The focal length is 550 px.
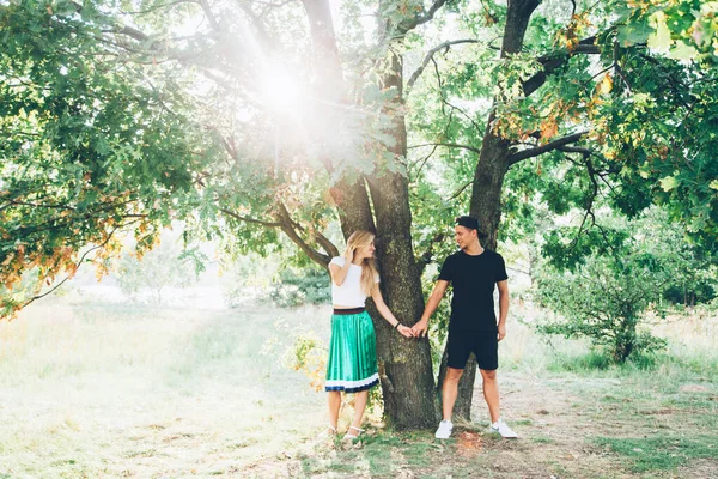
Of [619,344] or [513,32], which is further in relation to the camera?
[619,344]

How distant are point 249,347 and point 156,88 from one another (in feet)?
35.0

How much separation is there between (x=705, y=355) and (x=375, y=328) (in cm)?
799

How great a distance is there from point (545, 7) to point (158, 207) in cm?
871

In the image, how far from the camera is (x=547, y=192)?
7730 mm

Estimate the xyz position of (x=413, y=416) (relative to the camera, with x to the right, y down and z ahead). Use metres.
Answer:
(0.55, 1.77, 5.54)

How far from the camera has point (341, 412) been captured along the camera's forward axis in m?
6.29

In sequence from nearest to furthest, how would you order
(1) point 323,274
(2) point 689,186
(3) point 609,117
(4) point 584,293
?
(2) point 689,186
(3) point 609,117
(4) point 584,293
(1) point 323,274

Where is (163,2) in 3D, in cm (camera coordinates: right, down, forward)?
(-205, -247, 578)

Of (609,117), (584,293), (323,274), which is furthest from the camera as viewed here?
(323,274)

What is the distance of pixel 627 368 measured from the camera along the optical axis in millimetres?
9844

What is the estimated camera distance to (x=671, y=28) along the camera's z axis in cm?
241

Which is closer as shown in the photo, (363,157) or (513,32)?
(363,157)

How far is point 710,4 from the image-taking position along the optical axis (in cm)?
228

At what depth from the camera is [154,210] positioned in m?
4.27

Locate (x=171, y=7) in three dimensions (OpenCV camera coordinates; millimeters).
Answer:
(-2403, -2971, 7090)

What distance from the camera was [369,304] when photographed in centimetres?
575

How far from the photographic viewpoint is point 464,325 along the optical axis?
515 centimetres

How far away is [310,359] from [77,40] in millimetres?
4254

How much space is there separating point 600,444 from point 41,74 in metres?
5.90

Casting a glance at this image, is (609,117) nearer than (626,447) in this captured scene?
Yes

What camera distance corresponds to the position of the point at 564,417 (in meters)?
6.84

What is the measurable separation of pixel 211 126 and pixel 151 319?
1692 centimetres
